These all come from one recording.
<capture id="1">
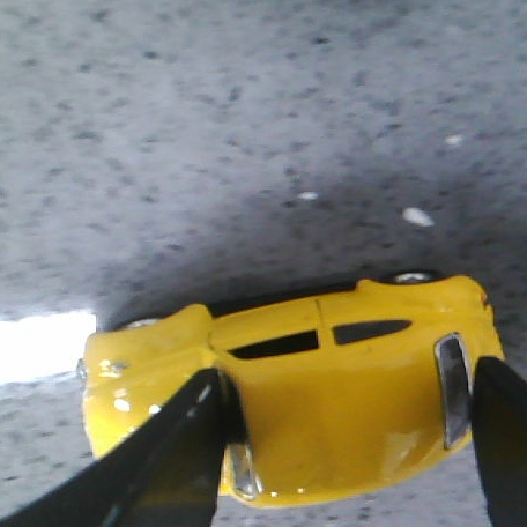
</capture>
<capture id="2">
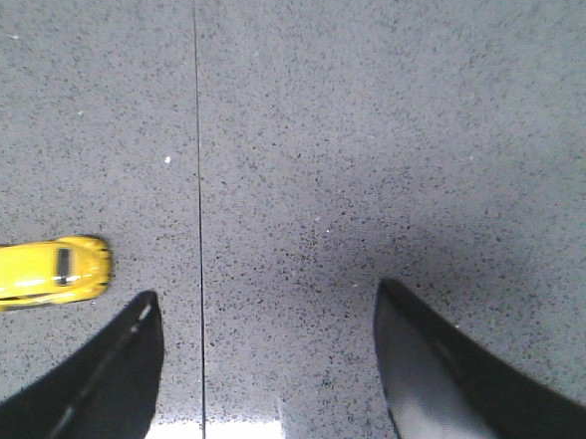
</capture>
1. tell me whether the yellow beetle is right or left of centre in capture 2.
Left.
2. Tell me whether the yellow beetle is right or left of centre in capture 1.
Right.
